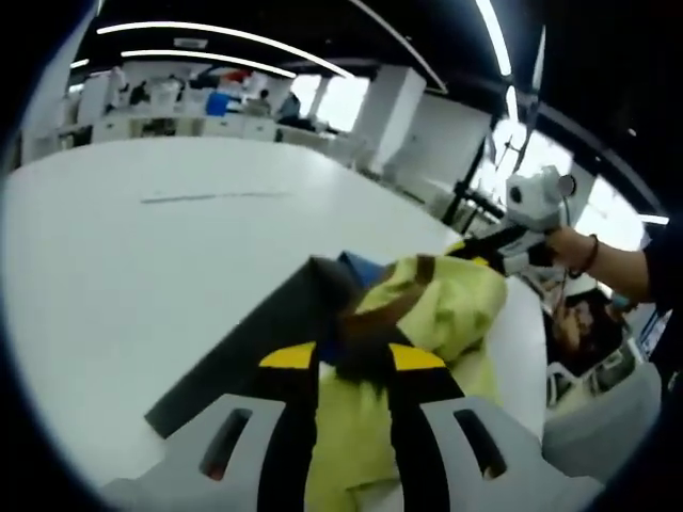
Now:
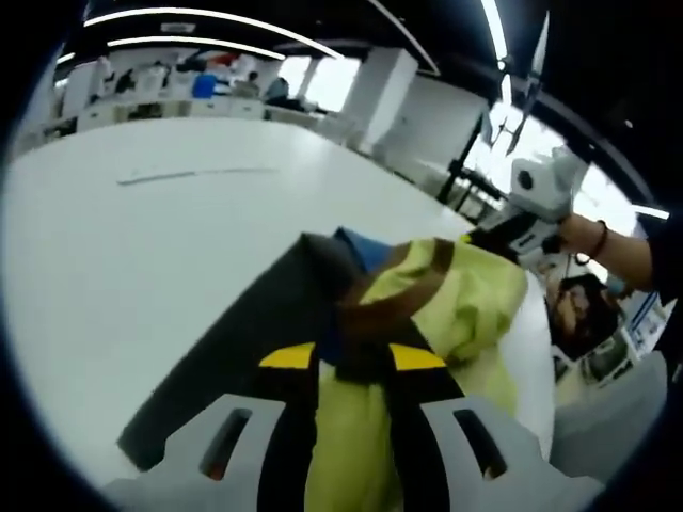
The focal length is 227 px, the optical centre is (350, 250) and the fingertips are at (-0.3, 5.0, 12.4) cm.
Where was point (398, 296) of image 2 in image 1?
[386, 306]
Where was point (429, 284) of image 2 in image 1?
[412, 294]
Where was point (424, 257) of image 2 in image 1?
[408, 272]
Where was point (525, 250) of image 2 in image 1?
[509, 255]
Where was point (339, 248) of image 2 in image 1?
[342, 269]
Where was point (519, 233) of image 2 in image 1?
[507, 242]
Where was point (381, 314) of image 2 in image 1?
[372, 320]
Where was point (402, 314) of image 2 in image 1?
[390, 320]
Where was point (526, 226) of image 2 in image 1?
[516, 237]
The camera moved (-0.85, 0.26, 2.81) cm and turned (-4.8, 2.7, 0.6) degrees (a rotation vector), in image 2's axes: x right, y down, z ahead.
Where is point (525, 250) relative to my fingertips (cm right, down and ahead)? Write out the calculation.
Same point in image 1: (509, 255)
Lens distortion: too large to triangulate
Depth by eye ≈ 18.3 cm
Right of the camera ≈ 18.1 cm
Down from the camera ≈ 0.0 cm
From the fingertips = (right, down, depth) − fingertips = (18.1, 0.0, 18.3) − (-0.3, 5.0, 12.4) = (18.4, -5.0, 5.9) cm
Between the fingers? no
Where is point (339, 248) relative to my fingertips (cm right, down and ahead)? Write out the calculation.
Same point in image 1: (342, 269)
Lens distortion: small
Corrected for the turn = (342, 269) rotated by (4.8, -2.7, -0.6) degrees = (331, 250)
Disparity in x = 331 − 339 = -8 px, too small to triangulate
Depth by eye ≈ 19.9 cm
Right of the camera = (x − centre x) × depth ÷ focal length = (339 − 350) × 19.9 ÷ 227 = -1.0 cm
Down from the camera = (y − centre y) × depth ÷ focal length = (248 − 250) × 19.9 ÷ 227 = -0.2 cm
From the fingertips = (right, down, depth) − fingertips = (-1.0, -0.2, 19.9) − (-0.3, 5.0, 12.4) = (-0.7, -5.2, 7.5) cm
Between the fingers? no
